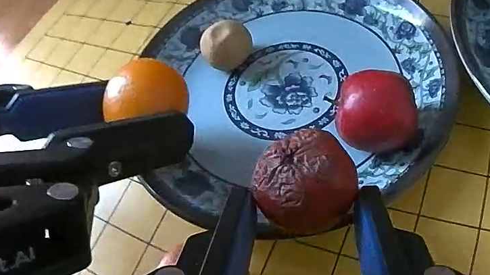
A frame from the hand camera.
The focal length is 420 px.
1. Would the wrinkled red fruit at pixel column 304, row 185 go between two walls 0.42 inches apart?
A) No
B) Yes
A
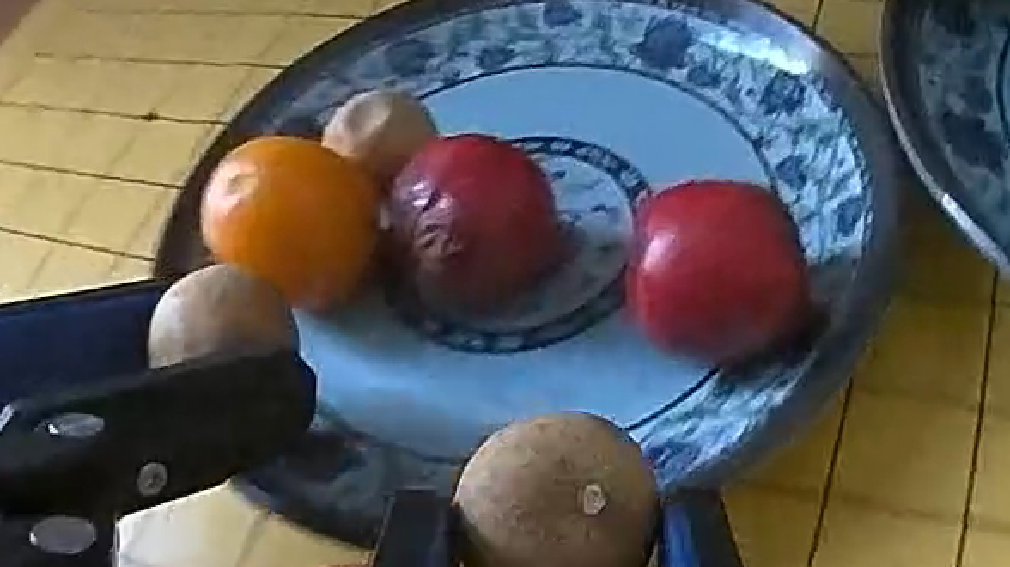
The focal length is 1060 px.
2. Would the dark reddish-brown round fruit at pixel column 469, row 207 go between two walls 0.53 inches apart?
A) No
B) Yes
A
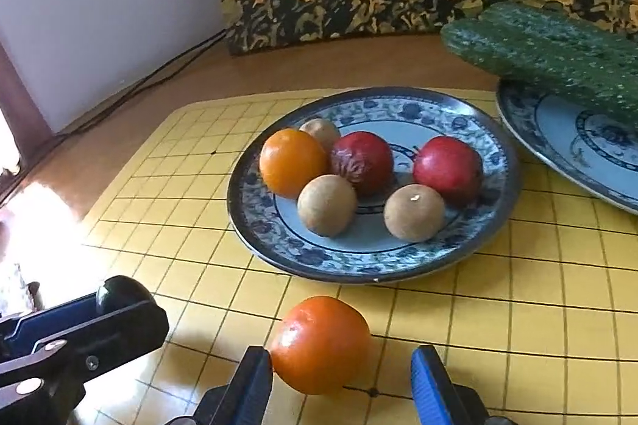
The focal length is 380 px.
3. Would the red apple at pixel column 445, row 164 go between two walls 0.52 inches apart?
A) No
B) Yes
A
